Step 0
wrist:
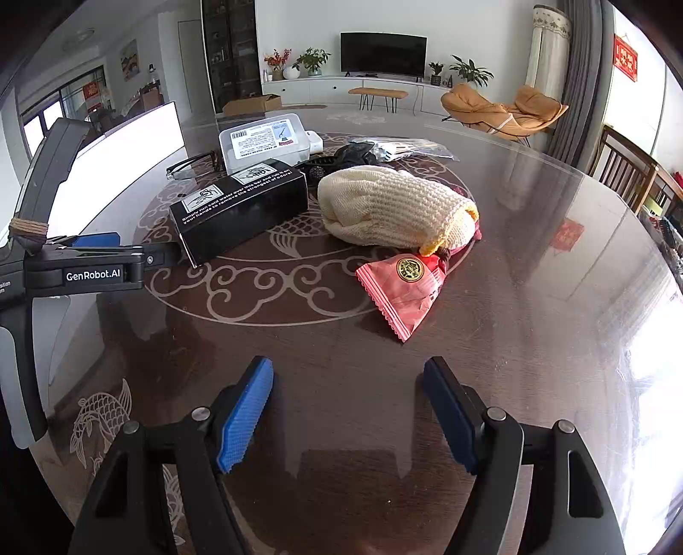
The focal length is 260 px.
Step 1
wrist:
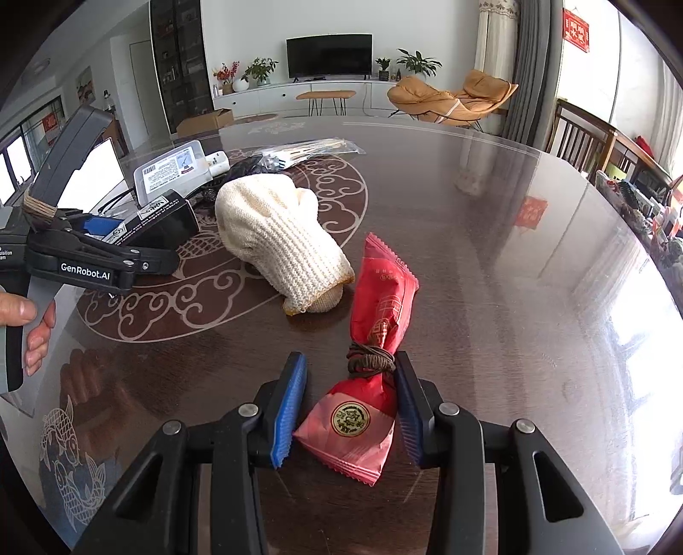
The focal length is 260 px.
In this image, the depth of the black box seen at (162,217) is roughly 7 inches.
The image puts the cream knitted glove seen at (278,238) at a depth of 5 inches.
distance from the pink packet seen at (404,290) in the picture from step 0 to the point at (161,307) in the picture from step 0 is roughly 6 inches
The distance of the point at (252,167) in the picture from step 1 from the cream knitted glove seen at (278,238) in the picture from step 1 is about 5 inches.
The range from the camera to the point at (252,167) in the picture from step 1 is 9 inches.
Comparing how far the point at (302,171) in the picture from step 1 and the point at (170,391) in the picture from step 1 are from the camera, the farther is the point at (302,171) in the picture from step 1.
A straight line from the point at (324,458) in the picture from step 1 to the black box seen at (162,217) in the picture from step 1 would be 8 inches long.
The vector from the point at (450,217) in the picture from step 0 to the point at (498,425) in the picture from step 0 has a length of 4 inches.
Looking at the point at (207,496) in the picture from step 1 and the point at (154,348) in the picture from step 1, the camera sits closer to the point at (207,496) in the picture from step 1.
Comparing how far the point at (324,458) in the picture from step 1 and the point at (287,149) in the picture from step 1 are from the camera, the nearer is the point at (324,458) in the picture from step 1.
